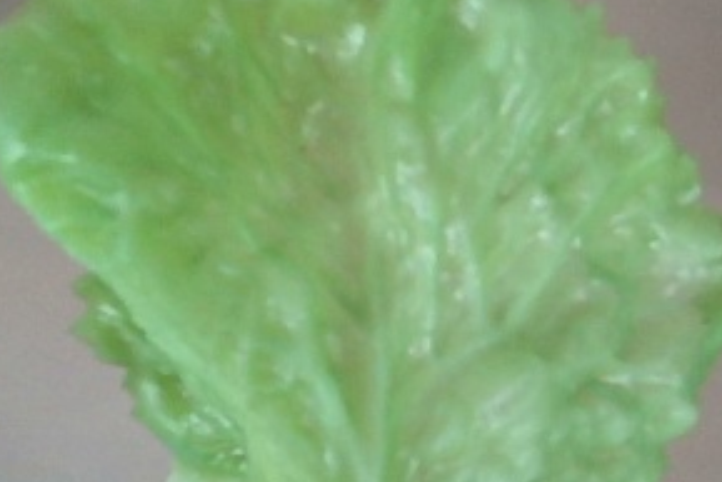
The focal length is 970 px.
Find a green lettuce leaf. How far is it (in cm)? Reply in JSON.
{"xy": [410, 283], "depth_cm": 13.2}
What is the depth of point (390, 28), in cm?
13.2
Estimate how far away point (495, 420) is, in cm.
13.2
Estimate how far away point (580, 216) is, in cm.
13.7
